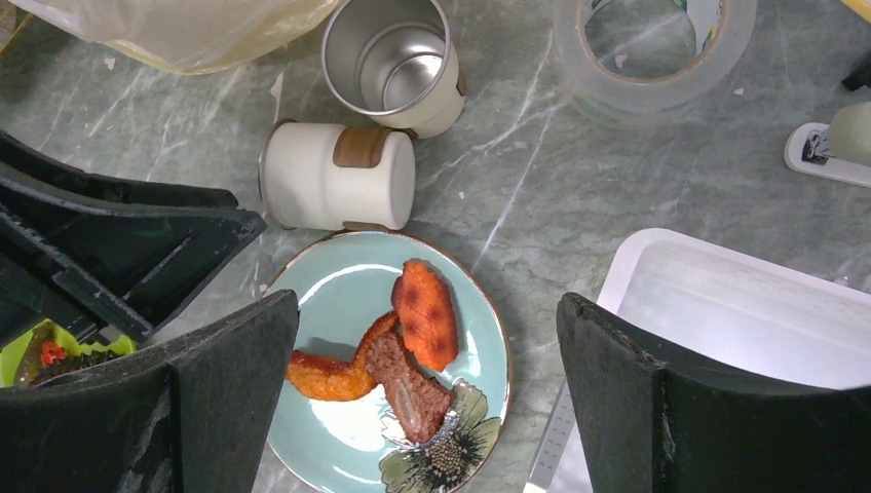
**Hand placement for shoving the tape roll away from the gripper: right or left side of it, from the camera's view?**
Left

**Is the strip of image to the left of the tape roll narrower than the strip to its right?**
No

